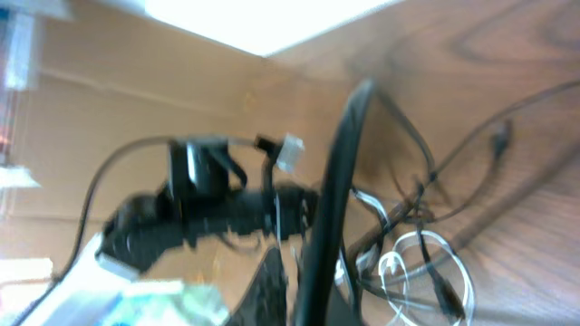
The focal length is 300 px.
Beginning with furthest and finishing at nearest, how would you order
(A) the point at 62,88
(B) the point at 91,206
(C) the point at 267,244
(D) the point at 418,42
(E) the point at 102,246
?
(B) the point at 91,206
(A) the point at 62,88
(C) the point at 267,244
(D) the point at 418,42
(E) the point at 102,246

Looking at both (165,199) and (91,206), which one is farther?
(91,206)

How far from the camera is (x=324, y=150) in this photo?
1.885 ft

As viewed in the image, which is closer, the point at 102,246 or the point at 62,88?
the point at 102,246

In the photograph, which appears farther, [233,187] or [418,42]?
[418,42]

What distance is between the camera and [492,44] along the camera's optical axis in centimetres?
32.7

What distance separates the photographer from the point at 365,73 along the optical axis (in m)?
0.506

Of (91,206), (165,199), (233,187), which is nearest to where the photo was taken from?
(165,199)

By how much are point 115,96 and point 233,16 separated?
404mm

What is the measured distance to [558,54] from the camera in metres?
0.274

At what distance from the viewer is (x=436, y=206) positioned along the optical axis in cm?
35.6

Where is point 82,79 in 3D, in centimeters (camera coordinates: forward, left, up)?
(78.1, 54.8, 22.1)

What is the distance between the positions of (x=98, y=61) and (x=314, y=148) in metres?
0.644

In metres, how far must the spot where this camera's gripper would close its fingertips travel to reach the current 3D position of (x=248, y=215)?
0.273

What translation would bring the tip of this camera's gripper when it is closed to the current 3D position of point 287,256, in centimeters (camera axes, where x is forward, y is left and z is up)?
(52.7, -0.1, -16.7)

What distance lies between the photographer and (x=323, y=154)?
0.575 metres

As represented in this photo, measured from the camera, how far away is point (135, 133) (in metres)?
0.863

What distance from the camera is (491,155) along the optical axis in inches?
12.21

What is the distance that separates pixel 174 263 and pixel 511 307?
954mm

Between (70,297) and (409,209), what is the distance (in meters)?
0.401

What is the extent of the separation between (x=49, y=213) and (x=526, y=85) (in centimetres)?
105.9

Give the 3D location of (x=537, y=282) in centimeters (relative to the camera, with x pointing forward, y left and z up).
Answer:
(26.1, -22.5, -10.8)

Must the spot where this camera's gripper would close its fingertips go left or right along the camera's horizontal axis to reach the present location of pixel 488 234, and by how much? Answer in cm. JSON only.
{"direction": "right", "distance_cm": 20.9}

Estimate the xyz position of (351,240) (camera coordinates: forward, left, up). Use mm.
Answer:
(474, -103, -127)

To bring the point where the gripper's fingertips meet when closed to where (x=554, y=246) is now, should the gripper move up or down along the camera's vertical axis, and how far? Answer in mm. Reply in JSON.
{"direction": "down", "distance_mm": 40}

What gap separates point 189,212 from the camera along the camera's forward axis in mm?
341

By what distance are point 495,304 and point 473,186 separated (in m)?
0.119
